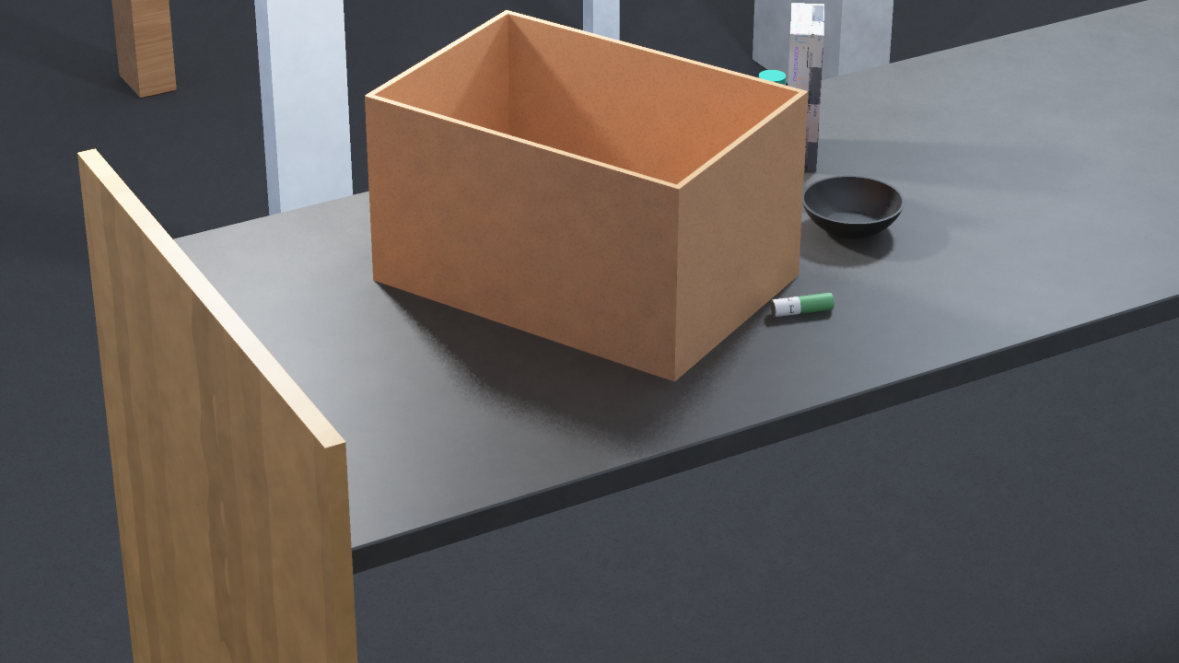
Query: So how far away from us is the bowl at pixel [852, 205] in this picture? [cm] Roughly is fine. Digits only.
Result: 294
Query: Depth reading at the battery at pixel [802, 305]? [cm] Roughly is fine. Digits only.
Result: 273
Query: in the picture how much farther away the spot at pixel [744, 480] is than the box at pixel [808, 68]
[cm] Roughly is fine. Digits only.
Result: 110
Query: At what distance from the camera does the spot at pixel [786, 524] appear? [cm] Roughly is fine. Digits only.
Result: 395
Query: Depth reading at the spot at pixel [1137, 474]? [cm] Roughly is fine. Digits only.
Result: 407
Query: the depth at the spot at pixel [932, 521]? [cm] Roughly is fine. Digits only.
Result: 396
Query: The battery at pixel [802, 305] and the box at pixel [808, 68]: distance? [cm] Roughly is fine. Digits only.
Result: 35
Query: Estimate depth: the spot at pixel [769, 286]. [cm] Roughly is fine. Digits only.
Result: 276
